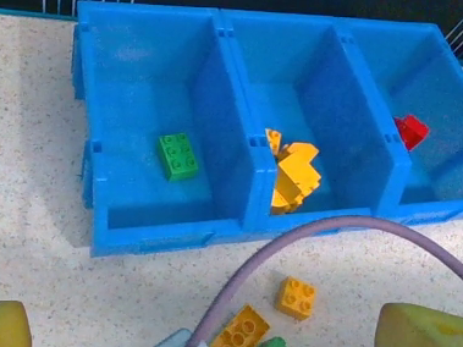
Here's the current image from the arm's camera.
depth of the green brick at [178, 155]
I need it in mm. Roughly is fine. Write numbers in words.
Five hundred nineteen millimetres.
The green brick at [178, 155] — how wide is it in reality? I need it in mm. Roughly is fine. Write numbers in words.
Thirty-eight millimetres.
Depth to the blue three-compartment tray at [171, 229], please. I need it in mm. Roughly is fine. Write numbers in words.
Four hundred thirty-seven millimetres.
